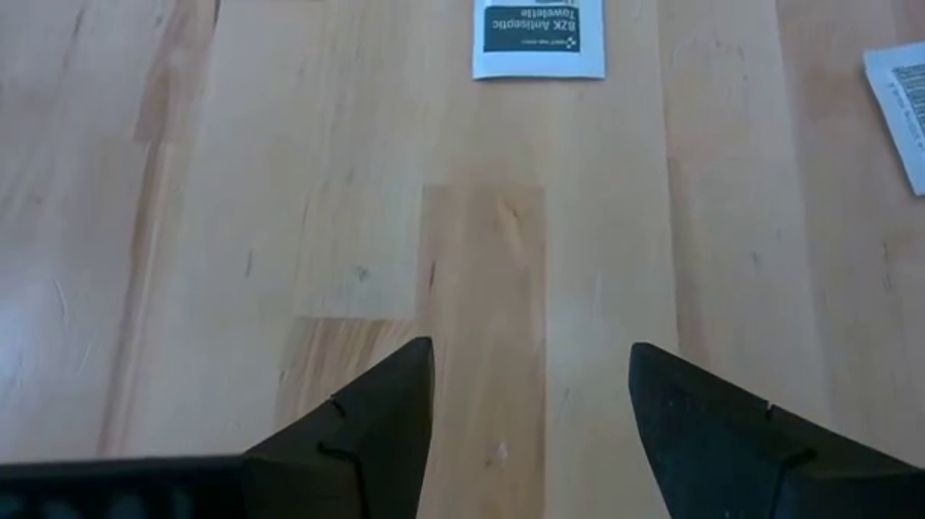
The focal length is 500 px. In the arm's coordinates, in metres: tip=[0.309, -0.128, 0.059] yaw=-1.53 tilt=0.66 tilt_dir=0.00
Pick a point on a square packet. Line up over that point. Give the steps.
Square packet: at (541, 34)
Where the gripper would land: (520, 385)
Offset right in the picture ≈ 0.009 m
Offset up in the picture ≈ 0.130 m
Picture right, in the arm's axes = (cos(yaw), sin(yaw)) = (cos(-1.53), sin(-1.53)) = (0.041, -0.999)
Picture up, in the arm's axes = (-sin(yaw), cos(yaw)) = (0.999, 0.041)
Move = offset right · picture right + offset up · picture up = 0.009 · (0.041, -0.999) + 0.130 · (0.999, 0.041) = (0.130, -0.004) m
Target = tip + move = (0.309, -0.128) + (0.130, -0.004) = (0.439, -0.132) m
Distance to move = √(0.130² + (-0.004)²) = 0.130 m
Lined up already (within 0.02 m)? 0.130 ≥ 0.02, so no
